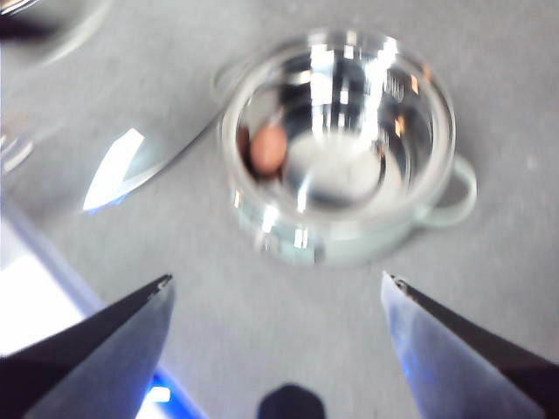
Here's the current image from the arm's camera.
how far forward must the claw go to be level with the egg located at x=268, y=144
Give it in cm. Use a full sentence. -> The gripper's remaining advance to be level with the egg located at x=268, y=144 is 32.7 cm.
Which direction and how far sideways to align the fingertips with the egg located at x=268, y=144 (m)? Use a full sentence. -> Seen from the wrist camera, the egg located at x=268, y=144 is offset from the fingertips by 0.019 m to the left.
